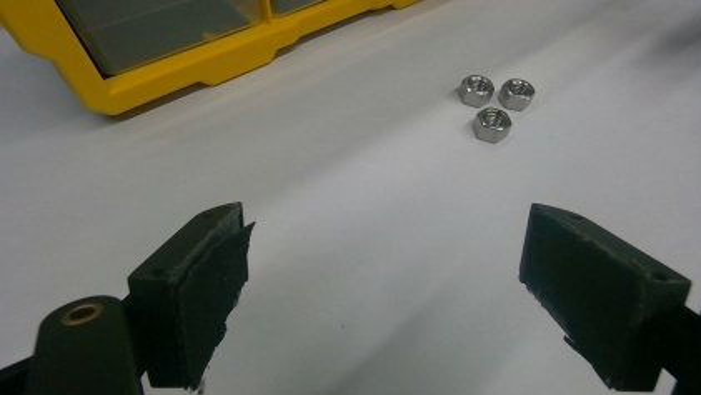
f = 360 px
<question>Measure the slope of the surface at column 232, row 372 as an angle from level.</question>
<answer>Approx. 0 deg</answer>
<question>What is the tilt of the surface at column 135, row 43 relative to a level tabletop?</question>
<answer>Approx. 84 deg</answer>
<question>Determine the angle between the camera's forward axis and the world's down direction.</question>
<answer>Approx. 36 deg</answer>
